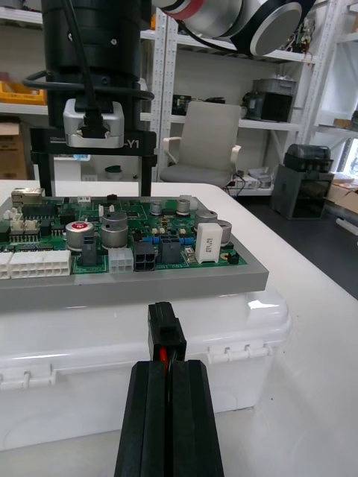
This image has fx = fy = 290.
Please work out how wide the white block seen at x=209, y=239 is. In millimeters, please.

15 mm

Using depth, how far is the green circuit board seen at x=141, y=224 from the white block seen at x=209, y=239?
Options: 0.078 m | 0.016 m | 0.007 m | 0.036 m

0.078 m

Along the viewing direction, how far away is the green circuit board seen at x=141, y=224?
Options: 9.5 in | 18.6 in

9.5 in

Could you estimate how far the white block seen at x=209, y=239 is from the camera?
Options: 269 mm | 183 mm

183 mm

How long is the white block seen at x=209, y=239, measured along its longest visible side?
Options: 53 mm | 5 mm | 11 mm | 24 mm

24 mm

